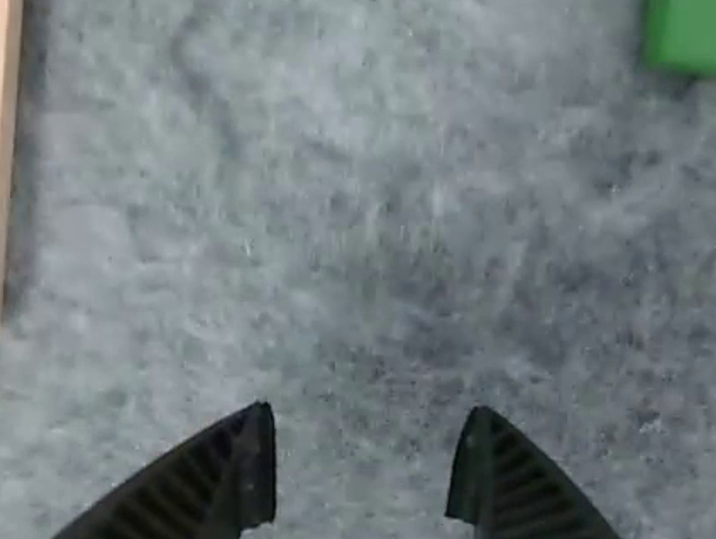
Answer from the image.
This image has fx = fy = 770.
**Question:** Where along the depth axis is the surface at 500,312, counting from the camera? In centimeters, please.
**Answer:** It's roughly 16.9 centimeters from the lens.

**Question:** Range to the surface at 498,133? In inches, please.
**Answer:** It's about 6.5 inches away.

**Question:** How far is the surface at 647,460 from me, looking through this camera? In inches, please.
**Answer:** Its depth is about 6.9 inches.

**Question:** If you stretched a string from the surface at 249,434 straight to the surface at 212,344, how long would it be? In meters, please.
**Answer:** It's about 0.046 meters.

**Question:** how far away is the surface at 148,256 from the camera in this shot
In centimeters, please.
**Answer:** Approximately 15.7 centimeters.

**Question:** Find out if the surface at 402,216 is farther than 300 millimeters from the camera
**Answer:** No.

